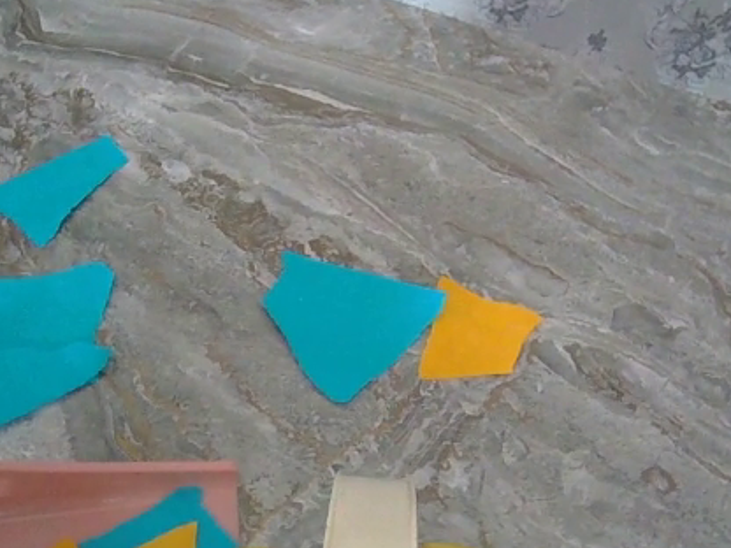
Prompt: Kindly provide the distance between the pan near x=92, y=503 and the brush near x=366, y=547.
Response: Somewhere around 7.8 inches.

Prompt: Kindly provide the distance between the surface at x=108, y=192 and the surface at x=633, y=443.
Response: Somewhere around 10.7 inches.

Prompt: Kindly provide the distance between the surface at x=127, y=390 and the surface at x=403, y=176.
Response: Somewhere around 7.0 inches.

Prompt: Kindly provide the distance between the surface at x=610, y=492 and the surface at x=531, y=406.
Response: Somewhere around 1.8 inches.

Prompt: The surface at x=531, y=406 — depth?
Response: 11.8 inches from the camera.

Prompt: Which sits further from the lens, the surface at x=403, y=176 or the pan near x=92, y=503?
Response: Looks like the surface at x=403, y=176.

